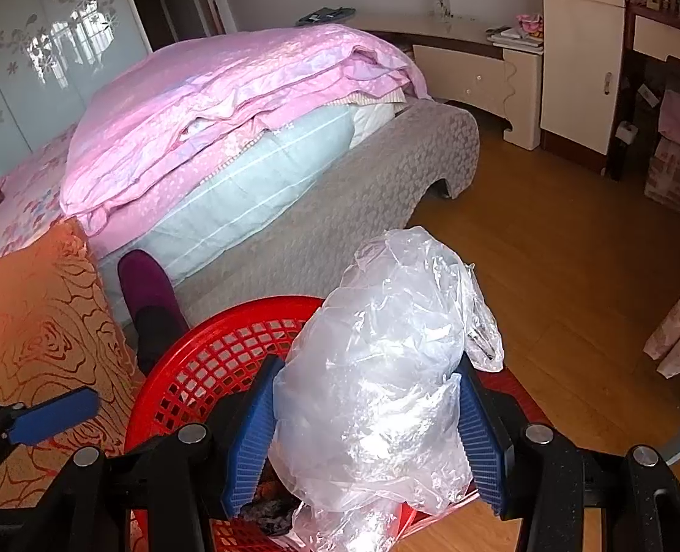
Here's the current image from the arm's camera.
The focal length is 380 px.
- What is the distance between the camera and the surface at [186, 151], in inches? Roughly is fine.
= 27
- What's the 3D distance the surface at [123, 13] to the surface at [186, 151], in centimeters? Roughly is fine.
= 318
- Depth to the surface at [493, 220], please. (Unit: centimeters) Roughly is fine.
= 103
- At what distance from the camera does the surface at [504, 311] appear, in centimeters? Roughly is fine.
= 82
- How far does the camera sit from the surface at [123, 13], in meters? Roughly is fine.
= 2.37
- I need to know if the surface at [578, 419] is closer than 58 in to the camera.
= Yes.
